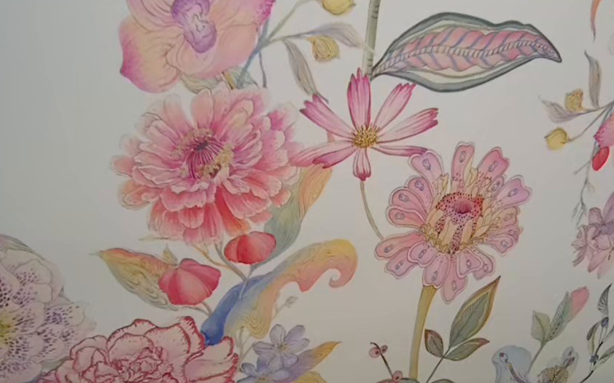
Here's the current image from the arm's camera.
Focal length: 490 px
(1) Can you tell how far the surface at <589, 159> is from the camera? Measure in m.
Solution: Approximately 0.439 meters.
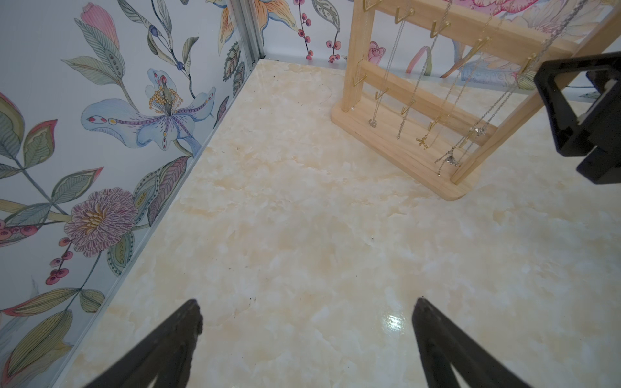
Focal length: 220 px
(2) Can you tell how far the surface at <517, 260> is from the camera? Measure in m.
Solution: Approximately 0.273 meters.
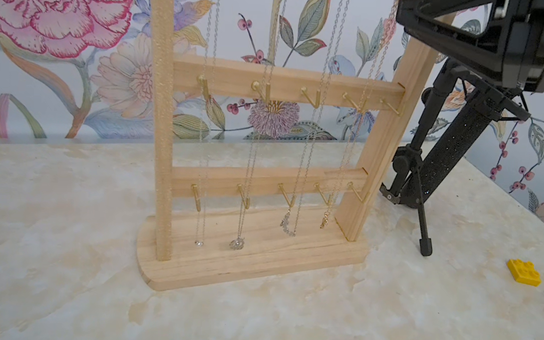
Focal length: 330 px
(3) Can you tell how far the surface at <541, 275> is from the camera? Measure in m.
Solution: Approximately 0.415 meters.
